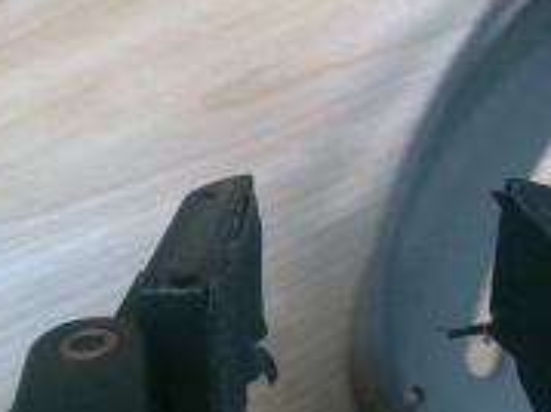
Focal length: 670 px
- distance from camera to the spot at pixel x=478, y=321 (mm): 147
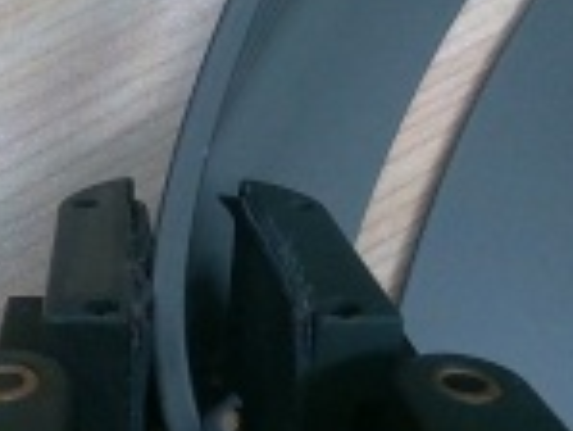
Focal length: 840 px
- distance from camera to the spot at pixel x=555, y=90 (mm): 133
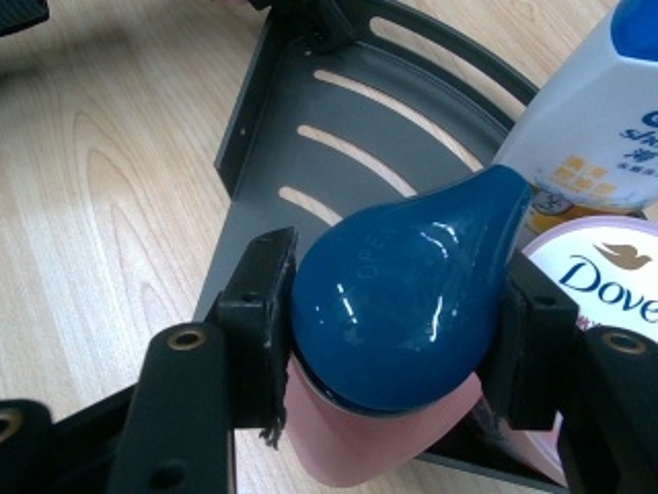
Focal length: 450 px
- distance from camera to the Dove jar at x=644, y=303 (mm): 150
